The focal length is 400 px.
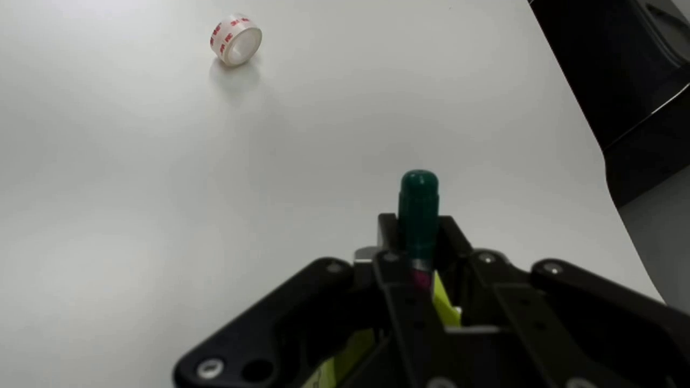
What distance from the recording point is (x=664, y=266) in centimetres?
66.9

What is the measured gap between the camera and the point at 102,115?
295 mm

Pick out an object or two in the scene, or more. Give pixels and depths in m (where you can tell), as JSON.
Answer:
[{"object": "marker", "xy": [418, 207], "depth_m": 0.158}, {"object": "cup", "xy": [443, 307]}]

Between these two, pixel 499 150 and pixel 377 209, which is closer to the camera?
pixel 377 209

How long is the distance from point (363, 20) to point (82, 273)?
1.335 feet

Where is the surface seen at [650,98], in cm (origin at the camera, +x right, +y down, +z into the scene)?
(46.6, -15.0, 60.7)

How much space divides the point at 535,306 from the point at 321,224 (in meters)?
0.24

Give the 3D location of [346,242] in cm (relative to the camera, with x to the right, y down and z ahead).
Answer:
(0.0, 3.8, 32.5)

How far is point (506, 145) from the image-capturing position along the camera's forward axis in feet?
1.59

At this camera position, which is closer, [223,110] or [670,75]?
[223,110]

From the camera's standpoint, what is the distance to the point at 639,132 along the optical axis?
2.026ft

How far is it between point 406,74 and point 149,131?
0.30 metres

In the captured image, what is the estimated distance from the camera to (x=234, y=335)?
9.2 centimetres

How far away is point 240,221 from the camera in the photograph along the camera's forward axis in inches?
11.69

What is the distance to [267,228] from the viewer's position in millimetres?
303

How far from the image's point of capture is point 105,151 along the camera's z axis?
0.28 metres

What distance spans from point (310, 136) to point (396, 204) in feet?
0.33

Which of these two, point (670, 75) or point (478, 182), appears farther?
point (670, 75)
